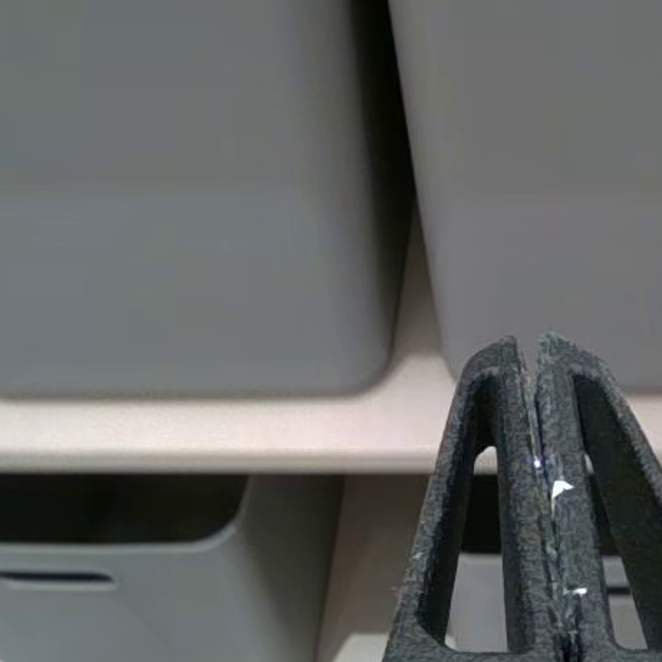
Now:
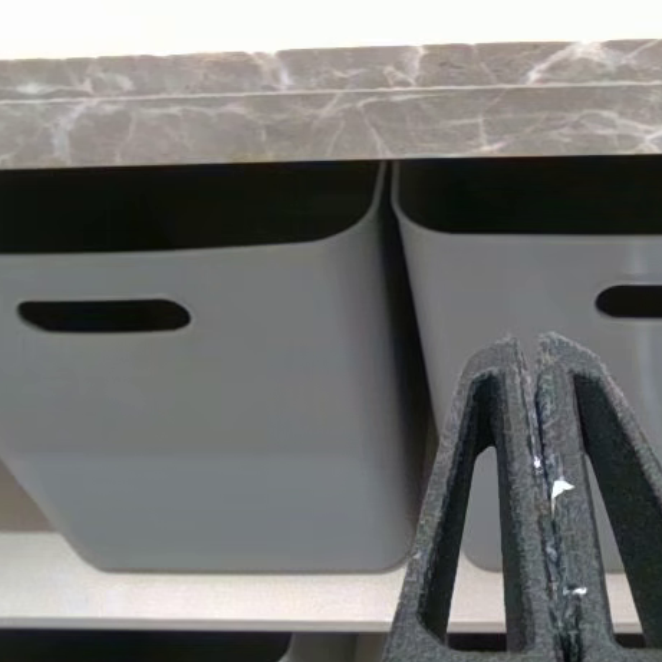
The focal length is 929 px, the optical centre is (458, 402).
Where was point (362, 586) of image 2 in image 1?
[332, 411]
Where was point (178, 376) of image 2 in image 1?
[53, 39]
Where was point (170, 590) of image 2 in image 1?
[81, 421]
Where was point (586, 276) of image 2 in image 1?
out of view
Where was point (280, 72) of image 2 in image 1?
out of view
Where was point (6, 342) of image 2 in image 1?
out of view
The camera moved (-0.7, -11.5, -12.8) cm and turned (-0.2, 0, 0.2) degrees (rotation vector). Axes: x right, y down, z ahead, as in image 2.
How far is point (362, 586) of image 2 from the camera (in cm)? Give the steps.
In image 1: (332, 411)
Lens distortion: small
With the camera's turn undone = (332, 411) rotated by (0.2, 0, -0.2) degrees = (332, 408)
Parallax in y = 408 - 586 = -178 px
Pixels from centre = 408 - 402 = 6 px
Depth = (focal length * move down - pixels from centre * move ahead) / parallax = (929 * (-11.5) - 6 * (-12.8)) / (-178) = (-10683.5 - (-76.8)) / (-178) = -10606.7 / (-178) = 59.6 cm
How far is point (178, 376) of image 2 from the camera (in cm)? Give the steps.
In image 1: (53, 39)
Lens distortion: small
With the camera's turn undone = (53, 39) rotated by (0.2, 0, -0.2) degrees = (51, 37)
Parallax in y = 37 - 376 = -339 px
Pixels from centre = 37 - 402 = -365 px
Depth = (focal length * move down - pixels from centre * move ahead) / parallax = (929 * (-11.5) - (-365) * (-12.8)) / (-339) = (-10683.5 - 4672) / (-339) = -15355.5 / (-339) = 45.3 cm
